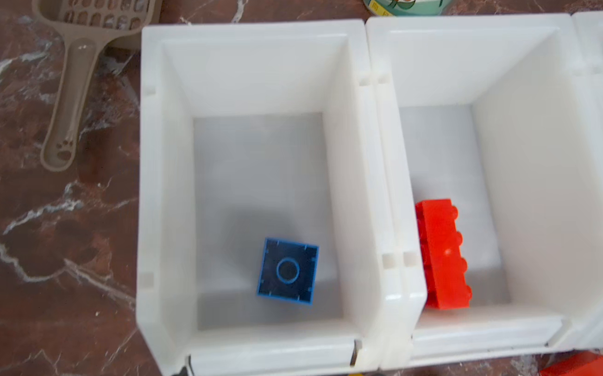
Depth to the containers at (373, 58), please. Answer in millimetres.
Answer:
The camera is 176mm from the containers at (373, 58).
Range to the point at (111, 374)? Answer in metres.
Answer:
Estimated at 0.187m.
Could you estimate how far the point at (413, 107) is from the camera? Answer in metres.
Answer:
Close to 0.260m.
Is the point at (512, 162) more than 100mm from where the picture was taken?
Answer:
Yes.
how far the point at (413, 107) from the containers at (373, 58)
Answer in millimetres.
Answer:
97mm or so.
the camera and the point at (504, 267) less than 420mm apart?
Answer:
Yes.
